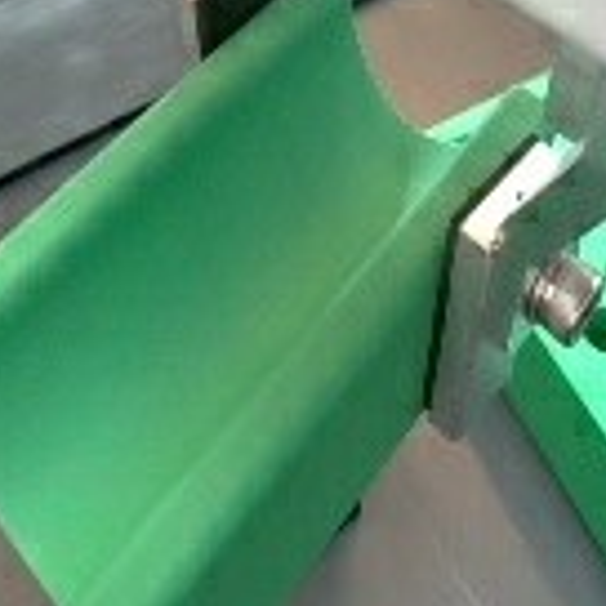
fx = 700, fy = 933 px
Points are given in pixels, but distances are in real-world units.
the spot at pixel column 95, row 202 ↔ the spot at pixel column 559, row 443 distance ... 10.6 inches
nearer to lens (the spot at pixel column 305, row 425 / the spot at pixel column 282, row 278) ... the spot at pixel column 305, row 425
the spot at pixel column 443, row 247 z-depth ... 4.9 inches
depth reading for the spot at pixel column 95, row 202 ... 5.0 inches
true distance the spot at pixel column 176, row 403 to the spot at pixel column 443, row 247 ... 2.0 inches
